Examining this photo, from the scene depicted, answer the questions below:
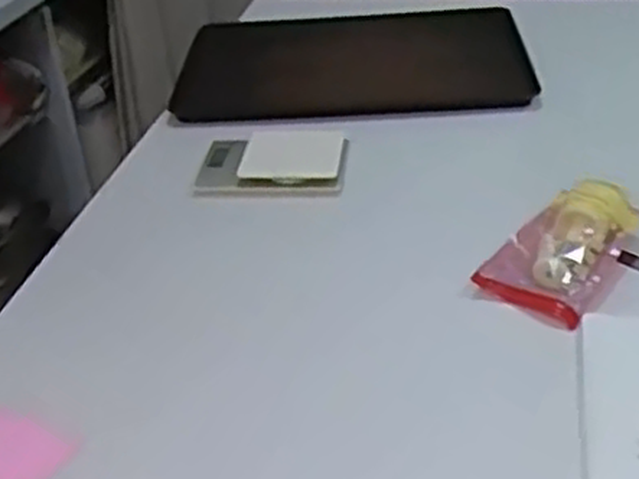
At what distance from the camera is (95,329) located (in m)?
1.059

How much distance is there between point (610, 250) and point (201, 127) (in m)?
0.717

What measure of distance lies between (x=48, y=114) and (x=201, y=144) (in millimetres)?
1039

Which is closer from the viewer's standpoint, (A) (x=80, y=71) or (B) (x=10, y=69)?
(B) (x=10, y=69)

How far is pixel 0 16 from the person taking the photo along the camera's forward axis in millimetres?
2096

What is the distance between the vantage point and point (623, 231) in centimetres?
108.7

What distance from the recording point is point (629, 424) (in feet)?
2.759

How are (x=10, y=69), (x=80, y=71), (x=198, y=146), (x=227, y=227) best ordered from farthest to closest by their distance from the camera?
1. (x=80, y=71)
2. (x=10, y=69)
3. (x=198, y=146)
4. (x=227, y=227)

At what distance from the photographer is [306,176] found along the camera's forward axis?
1.329m

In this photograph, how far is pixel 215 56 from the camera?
1.555m

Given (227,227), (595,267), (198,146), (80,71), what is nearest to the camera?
(595,267)

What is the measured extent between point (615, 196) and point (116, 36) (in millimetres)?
1778

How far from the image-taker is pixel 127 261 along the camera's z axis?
3.795ft

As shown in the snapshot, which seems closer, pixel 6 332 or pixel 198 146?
pixel 6 332

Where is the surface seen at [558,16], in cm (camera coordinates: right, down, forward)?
(46.3, -43.1, 176.0)

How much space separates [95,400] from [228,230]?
352mm

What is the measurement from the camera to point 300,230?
4.230 ft

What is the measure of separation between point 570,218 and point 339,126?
1.315 feet

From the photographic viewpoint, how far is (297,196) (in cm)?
131.0

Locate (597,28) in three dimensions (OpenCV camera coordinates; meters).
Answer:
(0.531, -0.403, 1.736)

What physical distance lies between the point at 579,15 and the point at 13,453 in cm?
133.8

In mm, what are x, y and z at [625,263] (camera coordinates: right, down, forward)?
(358, 28, 1066)
